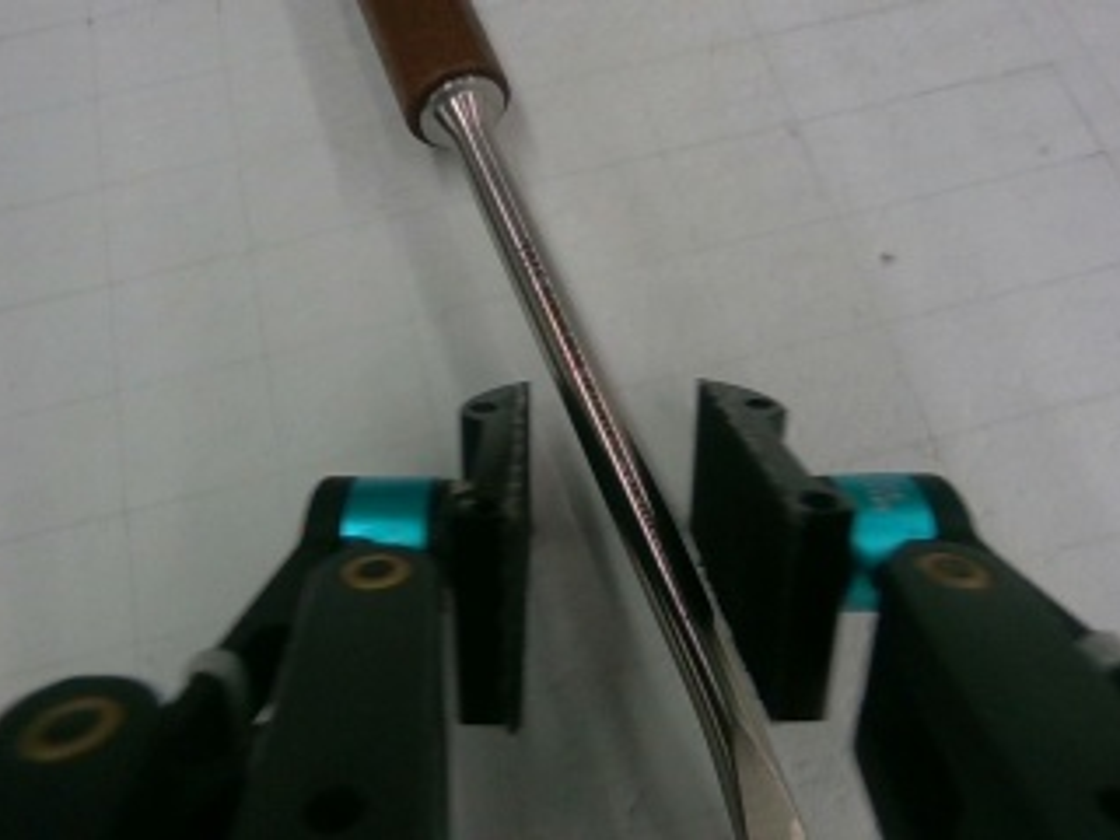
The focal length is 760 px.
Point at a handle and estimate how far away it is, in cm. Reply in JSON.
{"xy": [435, 50], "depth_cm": 11.7}
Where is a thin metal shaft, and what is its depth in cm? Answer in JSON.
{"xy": [761, 803], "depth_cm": 8.4}
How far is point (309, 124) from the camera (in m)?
0.133
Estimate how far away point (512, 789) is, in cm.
9.8
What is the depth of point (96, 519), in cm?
11.2
